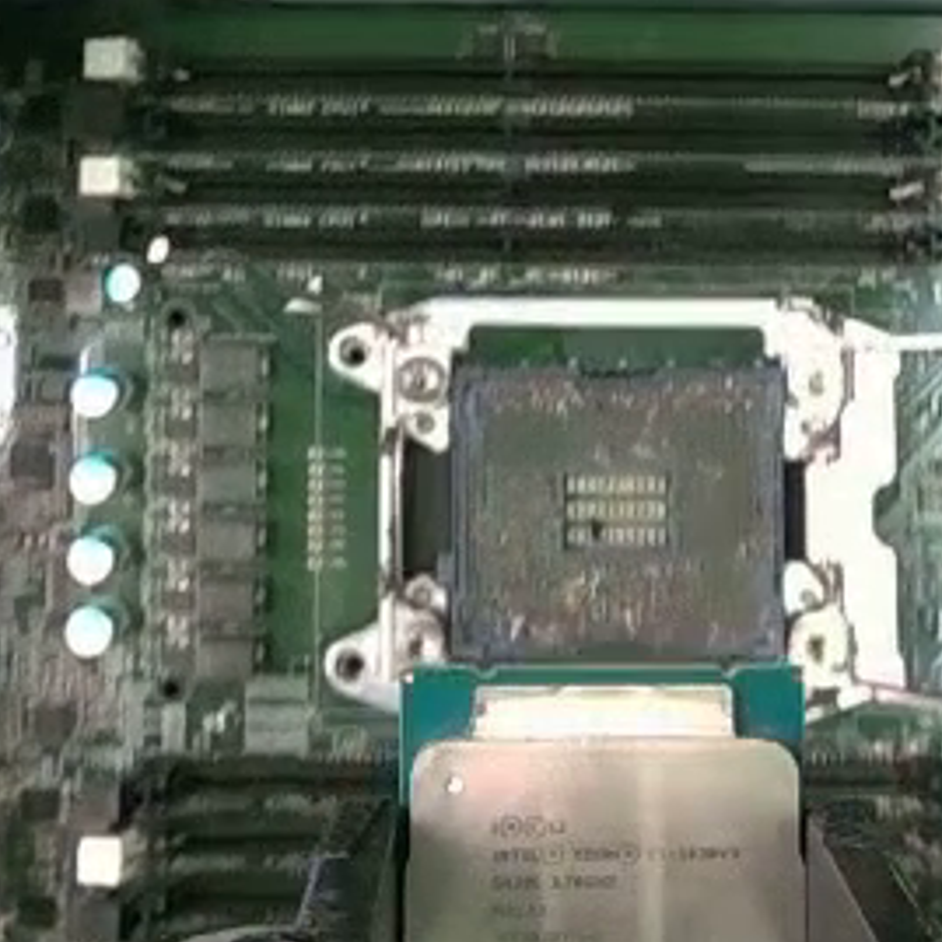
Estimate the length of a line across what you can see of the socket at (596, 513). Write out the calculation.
True size ≈ 5.7 cm
Edge pixels: (456, 513), (779, 513)
Size in pixels = 779 − 456 = 323 px
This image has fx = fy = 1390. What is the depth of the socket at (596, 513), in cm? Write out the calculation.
Distance = focal length × true size ÷ size in pixels = 1390 × 5.7 ÷ 323 = 24.5 cm
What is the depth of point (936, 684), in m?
0.250
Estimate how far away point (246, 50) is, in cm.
25.5
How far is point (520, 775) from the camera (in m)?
0.151
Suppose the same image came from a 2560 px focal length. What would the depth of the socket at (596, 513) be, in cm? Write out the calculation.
Distance = focal length × true size ÷ size in pixels = 2560 × 5.7 ÷ 323 = 45.2 cm
